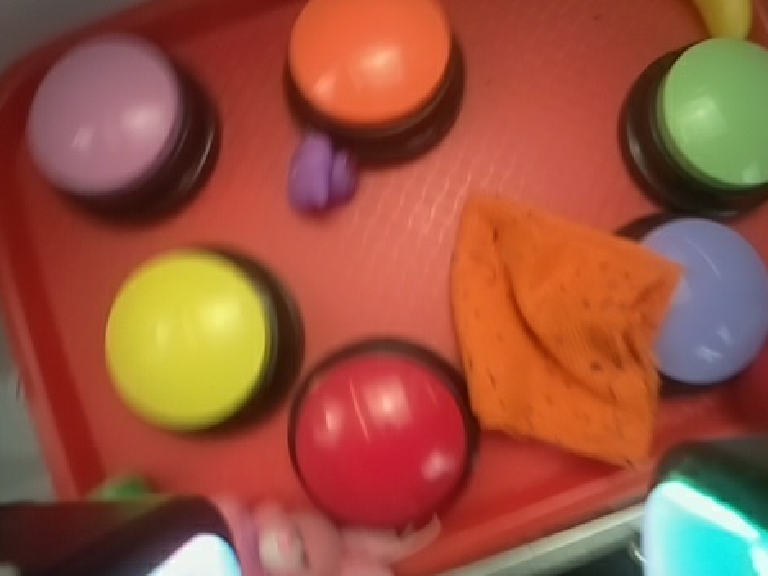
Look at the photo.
**Question:** open gripper how much for the orange cloth? Use meters.
**Answer:** I'd say 0.084 meters.

**Question:** Estimate how far the mauve-purple button near column 107, row 113 lies from the orange button near column 369, row 49 in the physical scene. Use meters.
**Answer:** Best guess: 0.120 meters.

**Question:** Check whether the mauve-purple button near column 107, row 113 measures more than 0.043 meters from side to side. (yes/no)
**Answer:** Yes

